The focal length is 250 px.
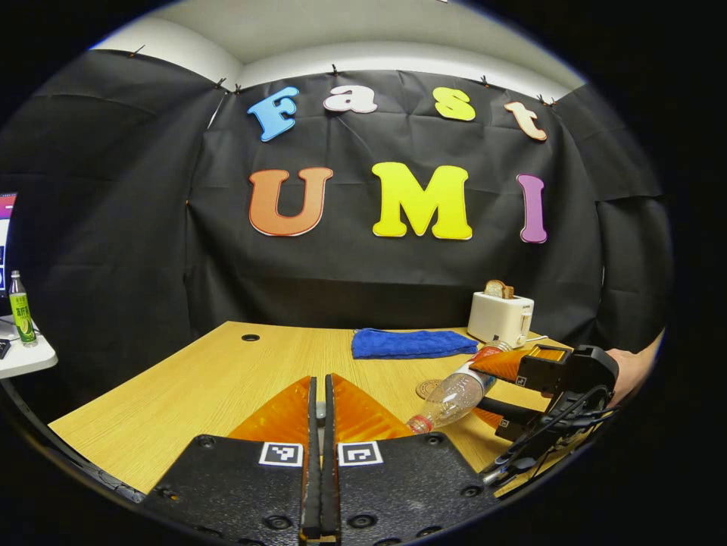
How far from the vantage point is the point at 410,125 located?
2.544ft

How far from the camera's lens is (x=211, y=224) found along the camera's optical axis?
750 mm

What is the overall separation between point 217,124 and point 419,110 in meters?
0.92

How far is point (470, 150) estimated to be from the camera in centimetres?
77.1

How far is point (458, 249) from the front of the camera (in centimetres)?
75.9

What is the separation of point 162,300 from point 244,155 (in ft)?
2.34

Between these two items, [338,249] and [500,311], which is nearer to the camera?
[500,311]

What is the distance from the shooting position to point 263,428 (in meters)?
0.08

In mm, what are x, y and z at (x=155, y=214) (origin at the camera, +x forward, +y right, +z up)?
(590, -711, 246)

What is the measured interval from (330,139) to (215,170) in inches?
19.15

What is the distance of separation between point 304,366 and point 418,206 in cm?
63.5

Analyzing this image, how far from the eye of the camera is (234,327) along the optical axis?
64.9 centimetres

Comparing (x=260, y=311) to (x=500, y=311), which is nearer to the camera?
(x=500, y=311)

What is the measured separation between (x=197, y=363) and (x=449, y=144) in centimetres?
110.4

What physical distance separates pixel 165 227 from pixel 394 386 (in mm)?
911

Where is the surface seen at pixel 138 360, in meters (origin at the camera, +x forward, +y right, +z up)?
(0.490, -0.728, -0.337)

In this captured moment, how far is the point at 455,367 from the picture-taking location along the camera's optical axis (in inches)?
19.39

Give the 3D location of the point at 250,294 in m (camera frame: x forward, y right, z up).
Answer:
(0.754, -0.381, -0.083)

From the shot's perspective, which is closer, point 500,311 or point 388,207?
point 500,311

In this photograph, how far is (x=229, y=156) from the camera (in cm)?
77.5

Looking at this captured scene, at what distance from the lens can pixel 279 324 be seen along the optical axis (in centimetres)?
75.8
